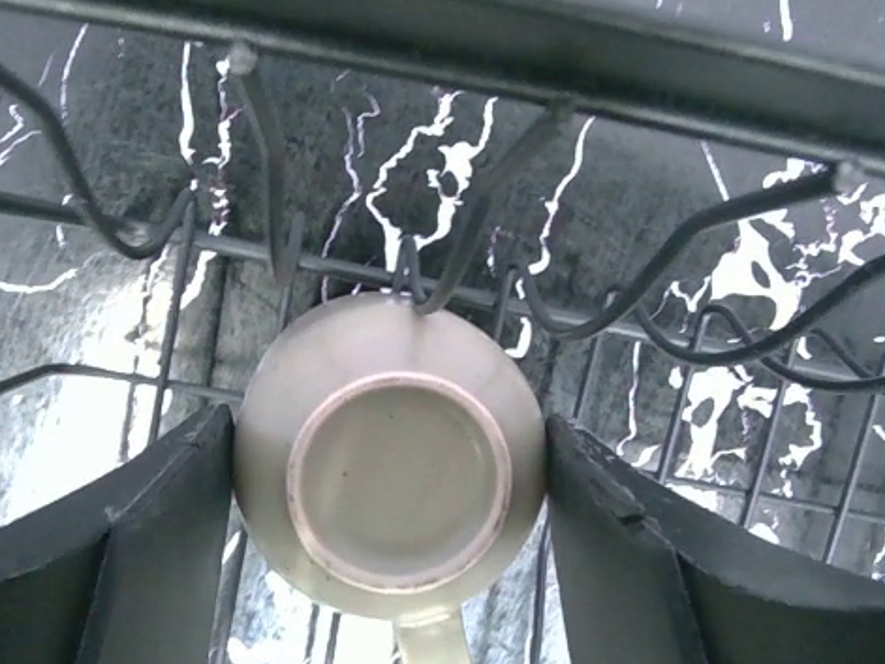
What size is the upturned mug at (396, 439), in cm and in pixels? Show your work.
True size ≈ 5.6 cm
Opposite edges: (332, 608), (445, 311)
Size in the image = √((445 − 332)² + (608 − 311)²) = 318 px
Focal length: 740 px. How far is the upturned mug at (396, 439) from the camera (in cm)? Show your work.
Distance from the camera = focal length × true size ÷ size in the image = 740 × 5.6 ÷ 318 = 13.0 cm
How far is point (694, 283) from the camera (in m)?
0.209
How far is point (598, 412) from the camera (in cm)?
21.2
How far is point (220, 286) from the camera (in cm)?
20.0
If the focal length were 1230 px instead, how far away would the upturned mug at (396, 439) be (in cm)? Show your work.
Distance from the camera = focal length × true size ÷ size in the image = 1230 × 5.6 ÷ 318 = 21.7 cm
